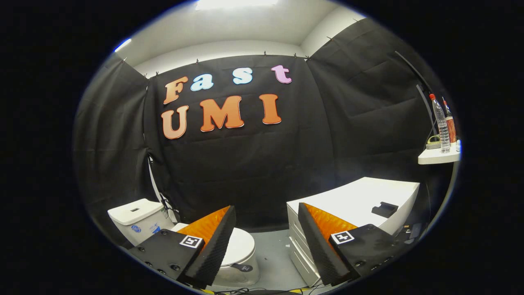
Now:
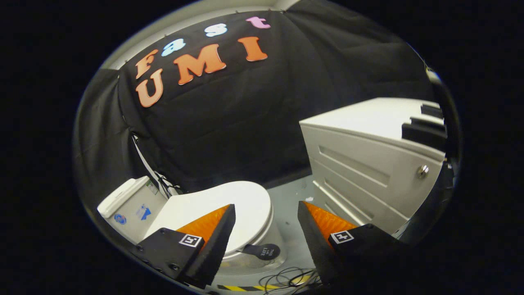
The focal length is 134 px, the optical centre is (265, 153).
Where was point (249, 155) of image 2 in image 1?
[246, 205]
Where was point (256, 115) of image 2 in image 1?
[260, 175]
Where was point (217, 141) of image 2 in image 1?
[221, 189]
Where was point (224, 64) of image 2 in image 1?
[242, 123]
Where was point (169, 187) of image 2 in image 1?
[167, 210]
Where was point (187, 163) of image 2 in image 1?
[190, 198]
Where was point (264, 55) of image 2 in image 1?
[278, 118]
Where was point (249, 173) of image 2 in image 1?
[242, 219]
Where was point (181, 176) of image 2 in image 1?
[183, 205]
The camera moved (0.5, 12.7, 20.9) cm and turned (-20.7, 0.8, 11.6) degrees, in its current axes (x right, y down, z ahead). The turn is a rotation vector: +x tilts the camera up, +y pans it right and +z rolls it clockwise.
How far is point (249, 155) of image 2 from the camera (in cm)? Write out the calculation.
Same point in image 1: (246, 205)
Lens distortion: too large to triangulate
Depth ≈ 109.9 cm
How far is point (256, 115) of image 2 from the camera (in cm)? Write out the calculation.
Same point in image 1: (260, 175)
Lens distortion: too large to triangulate
Depth ≈ 95.8 cm
